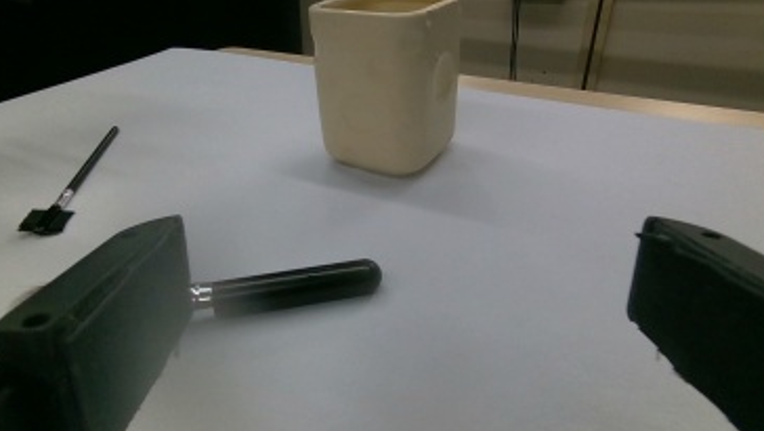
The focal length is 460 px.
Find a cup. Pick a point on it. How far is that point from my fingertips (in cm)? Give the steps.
Where the fingertips would meet: pixel (402, 227), depth ≈ 11.2 cm
Cup: pixel (389, 76), depth ≈ 27.2 cm
Ahead = object depth − fingertip depth = 27.2 − 11.2 = 16.0 cm
Right of the fingertips ≈ 0.5 cm
Down from the fingertips ≈ -8.0 cm
Straight-line distance = √(ahead² + right² + down²) = √(16.0² + 0.5² + (-8.0)²) = 17.9 cm
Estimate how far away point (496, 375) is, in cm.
18.1
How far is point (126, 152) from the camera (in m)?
0.378
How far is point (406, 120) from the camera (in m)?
0.288
